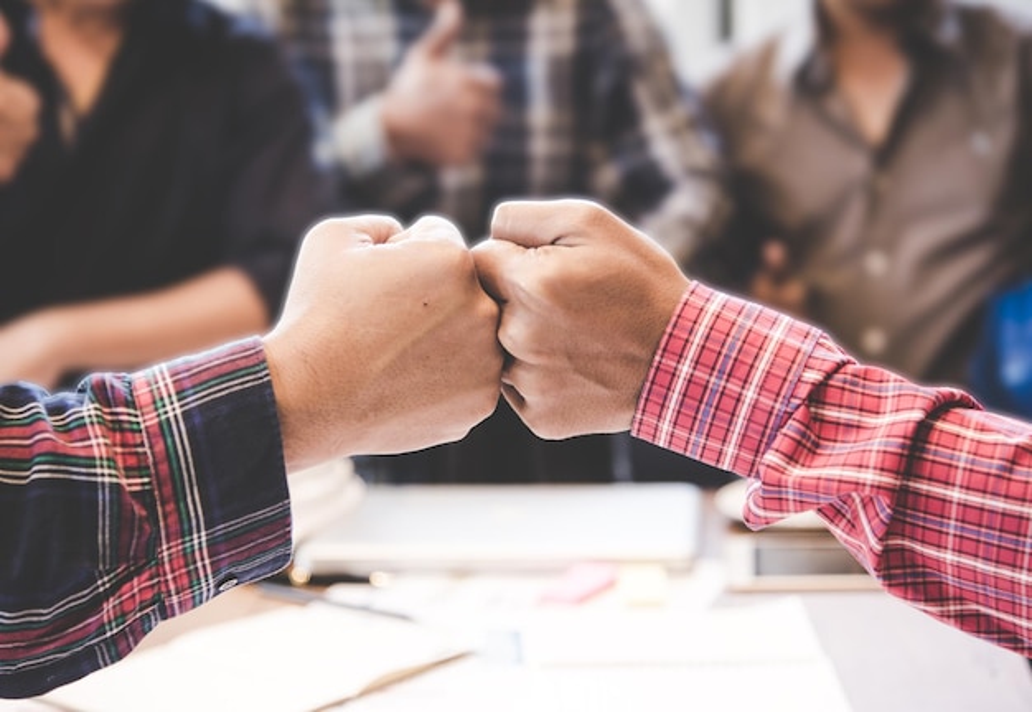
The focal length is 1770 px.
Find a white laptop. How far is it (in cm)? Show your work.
Position in the image: (505, 529)
Endpoints: (297, 543), (699, 519)
Size in the image = sqrt((699 - 297)^2 + (543 - 519)^2) = 403 px
Actual size ≈ 30.0 cm
Depth = focal length * actual size / size in the image = 1770 * 30.0 / 403 = 131.8 cm
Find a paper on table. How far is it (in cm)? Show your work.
Position in the image: (675, 637)
Endpoints: (523, 640), (813, 633)
Size in the image = sqrt((813 - 523)^2 + (640 - 633)^2) = 290 px
Actual size ≈ 17.8 cm
Depth = focal length * actual size / size in the image = 1770 * 17.8 / 290 = 108.6 cm
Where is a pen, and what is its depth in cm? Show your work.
Position in the image: (320, 599)
Endpoints: (256, 584), (411, 618)
Size in the image = sqrt((411 - 256)^2 + (618 - 584)^2) = 159 px
Actual size ≈ 10.7 cm
Depth = focal length * actual size / size in the image = 1770 * 10.7 / 159 = 119.1 cm
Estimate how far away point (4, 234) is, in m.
1.741
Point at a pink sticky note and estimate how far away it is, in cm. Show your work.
Position in the image: (581, 582)
Endpoints: (541, 599), (615, 569)
Size in the image = sqrt((615 - 541)^2 + (599 - 569)^2) = 80 px
Actual size ≈ 5.5 cm
Depth = focal length * actual size / size in the image = 1770 * 5.5 / 80 = 121.7 cm
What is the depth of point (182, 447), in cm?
97.3
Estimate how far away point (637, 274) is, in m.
1.073
